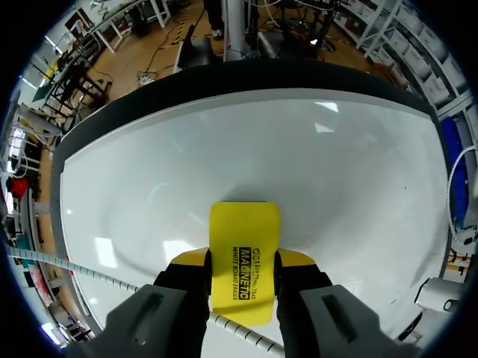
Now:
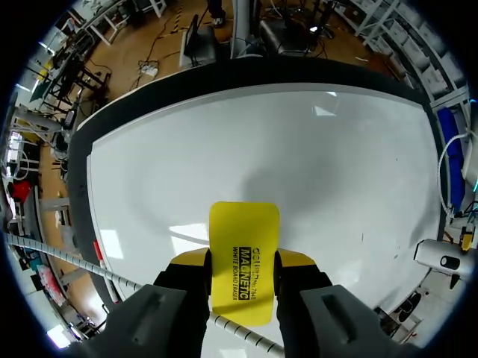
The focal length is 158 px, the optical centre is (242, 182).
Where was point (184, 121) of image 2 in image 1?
[130, 149]
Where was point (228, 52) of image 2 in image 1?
[221, 61]
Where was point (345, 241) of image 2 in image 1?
hidden
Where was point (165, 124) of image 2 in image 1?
[114, 151]
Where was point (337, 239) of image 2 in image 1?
hidden
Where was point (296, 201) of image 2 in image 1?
hidden
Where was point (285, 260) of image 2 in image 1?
on the gripper
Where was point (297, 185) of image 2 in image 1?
hidden
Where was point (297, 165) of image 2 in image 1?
hidden
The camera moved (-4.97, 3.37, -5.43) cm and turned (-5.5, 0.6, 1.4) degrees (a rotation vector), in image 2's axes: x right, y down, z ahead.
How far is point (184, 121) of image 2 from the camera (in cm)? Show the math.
In image 1: (130, 149)
Lens distortion: too large to triangulate
Depth ≈ 18.8 cm
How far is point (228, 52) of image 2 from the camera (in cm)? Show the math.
In image 1: (221, 61)
Lens distortion: too large to triangulate
Depth ≈ 62.5 cm
